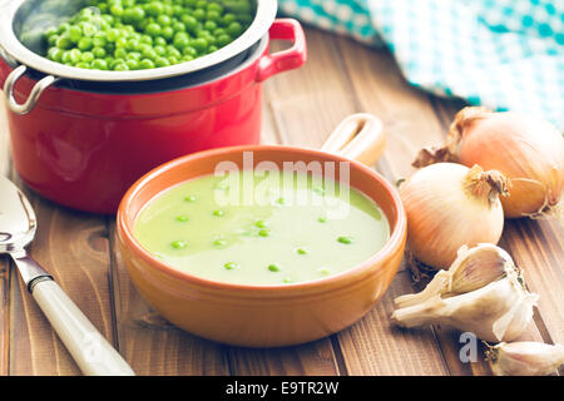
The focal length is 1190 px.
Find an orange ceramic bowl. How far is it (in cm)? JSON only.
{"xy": [261, 301], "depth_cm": 59.2}
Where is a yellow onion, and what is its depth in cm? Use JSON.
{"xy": [451, 211], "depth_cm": 66.9}
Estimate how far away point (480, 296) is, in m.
0.62
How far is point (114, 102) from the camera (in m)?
0.68
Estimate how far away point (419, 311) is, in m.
0.64
